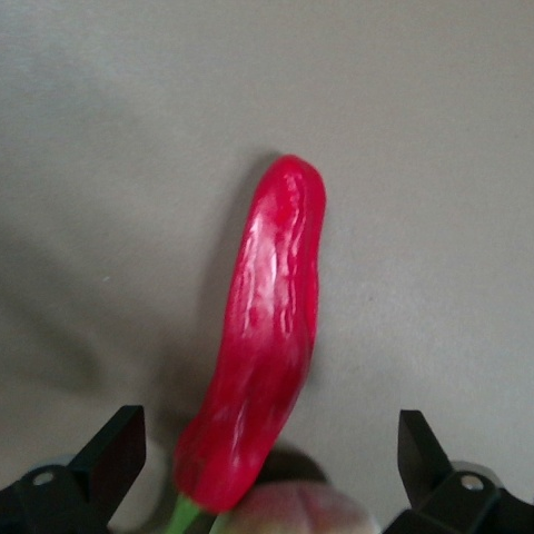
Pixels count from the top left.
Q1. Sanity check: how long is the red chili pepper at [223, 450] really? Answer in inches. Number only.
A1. 4.9

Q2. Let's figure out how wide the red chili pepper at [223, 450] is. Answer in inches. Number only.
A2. 1.3

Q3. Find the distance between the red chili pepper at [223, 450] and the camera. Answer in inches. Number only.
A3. 5.8

